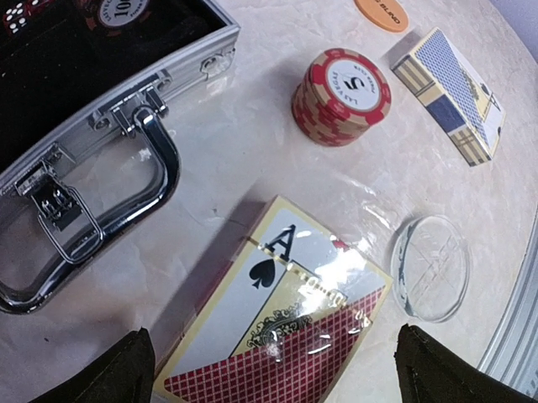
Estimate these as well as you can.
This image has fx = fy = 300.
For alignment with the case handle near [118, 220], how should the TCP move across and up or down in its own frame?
Left 6.0 cm; up 3.4 cm
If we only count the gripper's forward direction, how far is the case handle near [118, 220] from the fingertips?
2.9 cm
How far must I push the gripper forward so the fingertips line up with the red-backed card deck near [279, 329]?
1.0 cm
